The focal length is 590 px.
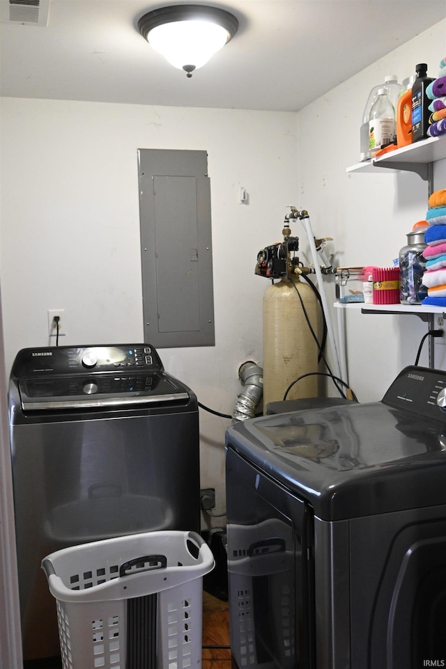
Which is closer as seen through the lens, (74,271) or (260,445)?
(260,445)

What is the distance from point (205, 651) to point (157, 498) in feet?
2.07

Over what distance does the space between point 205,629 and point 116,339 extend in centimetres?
135

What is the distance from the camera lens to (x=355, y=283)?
2314 mm

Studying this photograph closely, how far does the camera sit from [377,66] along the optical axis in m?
2.30

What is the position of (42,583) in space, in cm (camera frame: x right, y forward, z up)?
(-63, 205, -87)

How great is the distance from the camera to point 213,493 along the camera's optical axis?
300 centimetres

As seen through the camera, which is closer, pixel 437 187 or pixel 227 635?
pixel 437 187

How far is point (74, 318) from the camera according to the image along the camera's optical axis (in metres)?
2.80

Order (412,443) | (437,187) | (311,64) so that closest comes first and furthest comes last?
(412,443) → (437,187) → (311,64)

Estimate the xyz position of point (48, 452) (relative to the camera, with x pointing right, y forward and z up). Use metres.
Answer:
(-0.61, 2.04, -0.41)

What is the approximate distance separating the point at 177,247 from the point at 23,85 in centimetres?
98

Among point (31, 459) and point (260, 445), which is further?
point (31, 459)

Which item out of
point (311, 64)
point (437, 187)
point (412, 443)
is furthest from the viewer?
point (311, 64)

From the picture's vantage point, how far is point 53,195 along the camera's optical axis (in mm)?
2752

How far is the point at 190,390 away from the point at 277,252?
0.81 m

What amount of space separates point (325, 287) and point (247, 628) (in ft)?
5.50

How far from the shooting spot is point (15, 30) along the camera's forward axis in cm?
193

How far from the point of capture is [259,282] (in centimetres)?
305

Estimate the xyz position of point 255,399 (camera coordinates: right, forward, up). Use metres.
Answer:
(0.16, 2.89, -0.32)

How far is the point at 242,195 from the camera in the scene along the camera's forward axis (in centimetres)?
299

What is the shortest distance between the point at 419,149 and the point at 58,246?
5.60 ft

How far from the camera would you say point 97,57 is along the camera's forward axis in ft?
7.23
